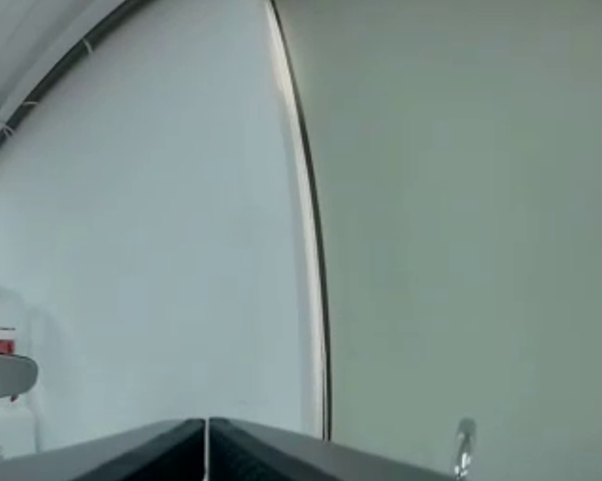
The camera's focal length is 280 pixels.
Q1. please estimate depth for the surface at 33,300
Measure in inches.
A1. Estimated at 30.2in.

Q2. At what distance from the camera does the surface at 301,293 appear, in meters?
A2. It's about 0.554m away.

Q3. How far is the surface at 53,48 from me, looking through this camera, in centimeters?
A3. 99.8cm.

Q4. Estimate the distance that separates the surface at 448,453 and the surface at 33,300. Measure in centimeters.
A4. roughly 140.6cm

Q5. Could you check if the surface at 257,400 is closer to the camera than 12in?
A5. No

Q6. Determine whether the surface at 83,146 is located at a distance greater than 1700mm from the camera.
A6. No

